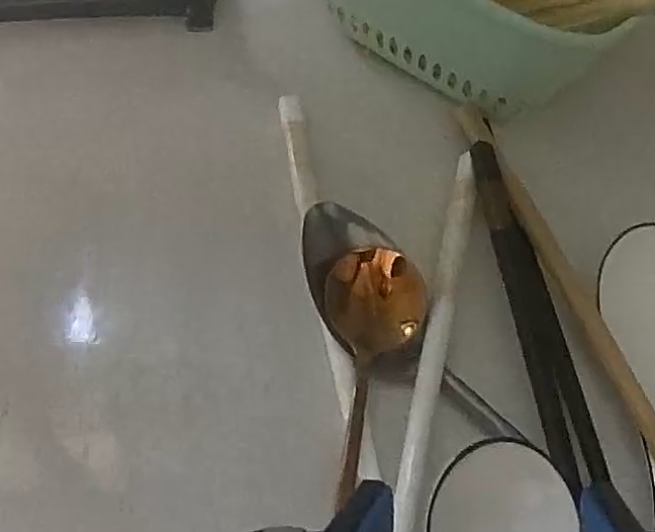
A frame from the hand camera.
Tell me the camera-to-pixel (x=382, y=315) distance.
21.7 centimeters.
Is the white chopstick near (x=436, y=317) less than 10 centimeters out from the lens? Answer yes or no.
No.
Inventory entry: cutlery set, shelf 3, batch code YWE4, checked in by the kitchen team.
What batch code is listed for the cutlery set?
The batch code listed for the cutlery set is YWE4.
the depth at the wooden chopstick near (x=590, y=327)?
23.0 centimeters.
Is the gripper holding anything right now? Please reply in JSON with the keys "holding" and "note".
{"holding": null, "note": "The jaws are apart with nothing clearly gripped; a spoon handle passes close to the left one, but contact is unclear."}
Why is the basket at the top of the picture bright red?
It's pale green, not red.
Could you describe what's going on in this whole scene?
Two spoons, one coppery and one silvery, lie overlapping on a pale, shiny surface among white, black and wood-coloured sticks that look like chopsticks. A pale green container with a row of holes sits at the top, and dark and blue gripper tips reach in from the bottom edge.
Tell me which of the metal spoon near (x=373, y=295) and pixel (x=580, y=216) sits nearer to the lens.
The metal spoon near (x=373, y=295).
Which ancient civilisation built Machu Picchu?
The Inca
